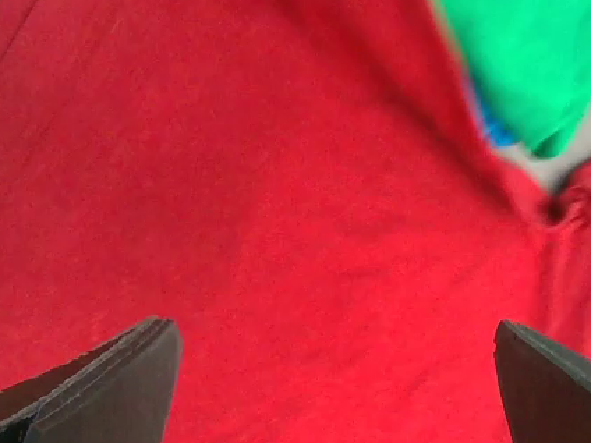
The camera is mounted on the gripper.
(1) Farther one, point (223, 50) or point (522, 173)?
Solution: point (522, 173)
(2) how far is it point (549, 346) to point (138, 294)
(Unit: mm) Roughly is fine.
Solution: around 184 millimetres
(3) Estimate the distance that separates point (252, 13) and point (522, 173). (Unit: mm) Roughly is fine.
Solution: around 226 millimetres
